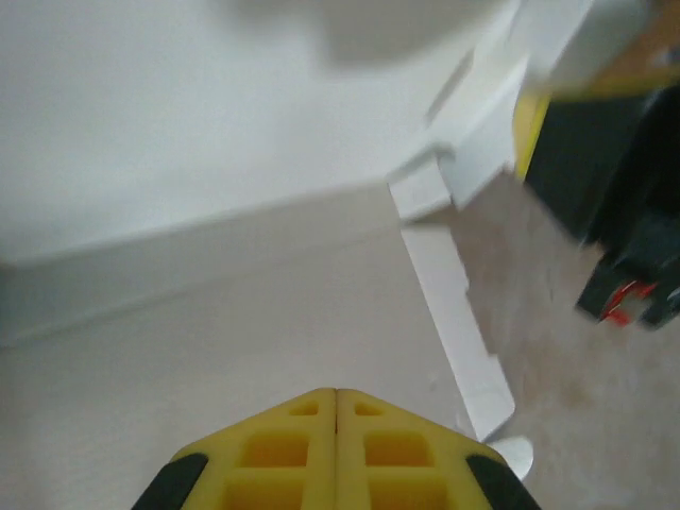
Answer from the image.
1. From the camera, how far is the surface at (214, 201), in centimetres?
18.4
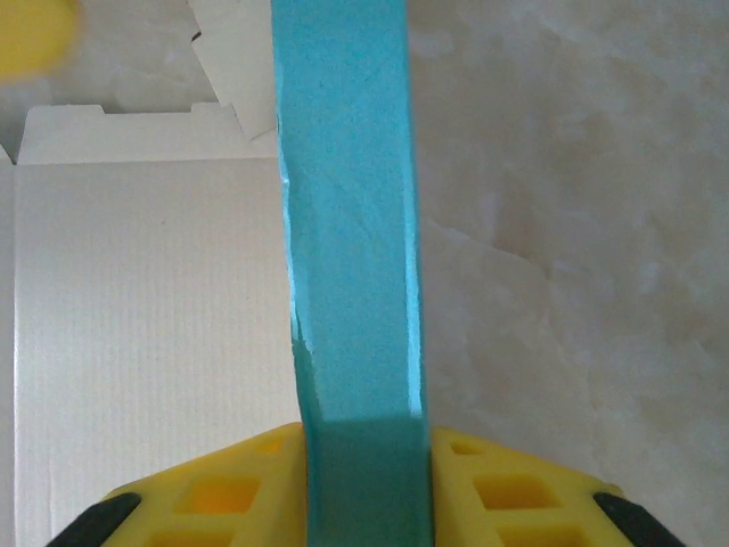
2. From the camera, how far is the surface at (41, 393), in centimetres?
19.9
